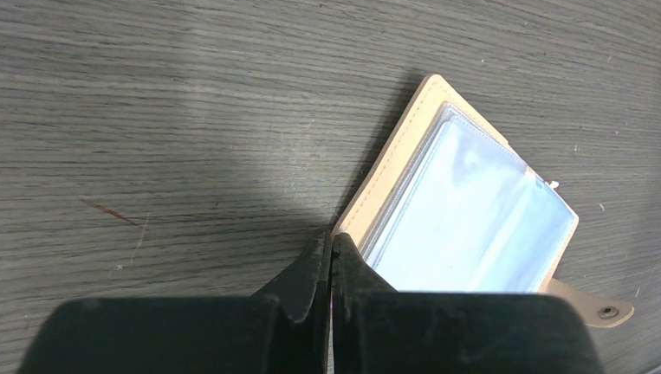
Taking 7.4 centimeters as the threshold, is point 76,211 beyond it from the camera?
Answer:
yes
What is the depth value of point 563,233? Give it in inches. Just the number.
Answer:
8.6
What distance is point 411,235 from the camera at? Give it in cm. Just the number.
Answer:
16.4
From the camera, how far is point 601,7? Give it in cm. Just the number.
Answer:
20.4
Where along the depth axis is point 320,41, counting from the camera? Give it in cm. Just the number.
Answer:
13.4
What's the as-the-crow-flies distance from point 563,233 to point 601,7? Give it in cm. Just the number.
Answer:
12.8
